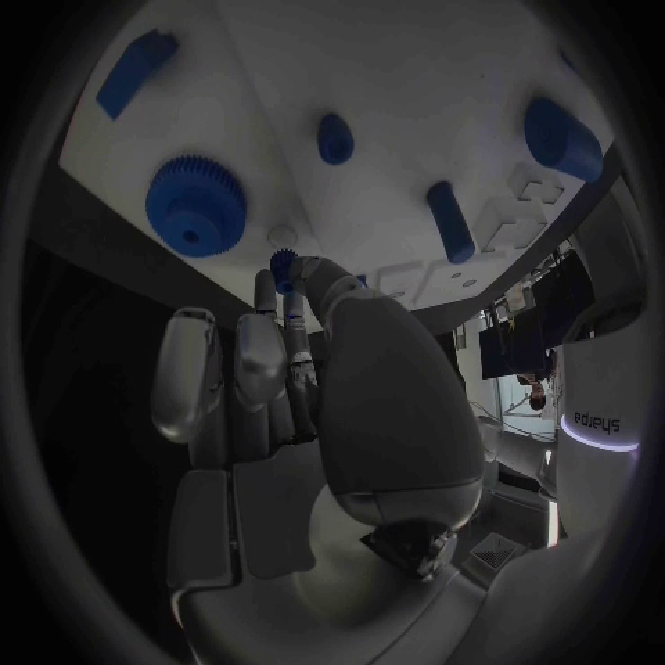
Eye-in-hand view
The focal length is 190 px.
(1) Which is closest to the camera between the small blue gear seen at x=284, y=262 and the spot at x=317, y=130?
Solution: spot at x=317, y=130
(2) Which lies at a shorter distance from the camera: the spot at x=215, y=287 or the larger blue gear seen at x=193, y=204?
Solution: larger blue gear seen at x=193, y=204
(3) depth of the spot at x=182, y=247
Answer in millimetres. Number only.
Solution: 88
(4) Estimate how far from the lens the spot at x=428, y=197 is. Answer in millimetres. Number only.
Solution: 92
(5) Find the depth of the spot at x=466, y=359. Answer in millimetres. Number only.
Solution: 2674
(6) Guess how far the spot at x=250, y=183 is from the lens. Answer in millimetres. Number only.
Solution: 88
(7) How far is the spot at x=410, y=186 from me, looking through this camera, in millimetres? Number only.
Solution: 87
